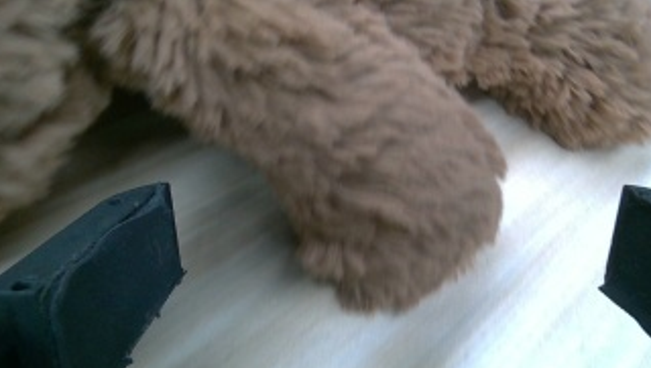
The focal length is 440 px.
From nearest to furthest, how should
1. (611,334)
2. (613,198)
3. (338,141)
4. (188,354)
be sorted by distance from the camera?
1. (338,141)
2. (188,354)
3. (611,334)
4. (613,198)

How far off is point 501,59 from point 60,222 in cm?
15.0

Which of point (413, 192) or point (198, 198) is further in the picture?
point (198, 198)

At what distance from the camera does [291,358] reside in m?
0.121

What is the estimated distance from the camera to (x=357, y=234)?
110 millimetres

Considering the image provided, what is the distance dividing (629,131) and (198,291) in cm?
16.7

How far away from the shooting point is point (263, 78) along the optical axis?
0.091 m

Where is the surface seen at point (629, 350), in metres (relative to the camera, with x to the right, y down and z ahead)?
(0.099, 0.054, 0.137)

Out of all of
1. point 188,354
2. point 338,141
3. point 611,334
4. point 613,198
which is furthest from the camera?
point 613,198

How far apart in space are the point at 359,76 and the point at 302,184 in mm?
27

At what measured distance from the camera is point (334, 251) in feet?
0.381

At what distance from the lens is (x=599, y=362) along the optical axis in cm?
13.4

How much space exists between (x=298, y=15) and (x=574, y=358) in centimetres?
12.9

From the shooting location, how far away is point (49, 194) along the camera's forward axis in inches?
5.22

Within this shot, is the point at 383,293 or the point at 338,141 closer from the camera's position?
the point at 338,141

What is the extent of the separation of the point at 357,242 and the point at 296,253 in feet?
0.103

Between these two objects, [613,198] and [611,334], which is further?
[613,198]

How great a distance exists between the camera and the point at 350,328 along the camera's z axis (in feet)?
0.417

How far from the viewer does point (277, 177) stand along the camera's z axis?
0.103 meters

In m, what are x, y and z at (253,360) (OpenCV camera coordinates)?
(-0.019, 0.047, 0.119)

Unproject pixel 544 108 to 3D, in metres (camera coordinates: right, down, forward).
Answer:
(0.086, -0.030, 0.169)

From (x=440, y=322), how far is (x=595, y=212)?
0.084 meters

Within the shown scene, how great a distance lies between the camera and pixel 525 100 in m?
0.174
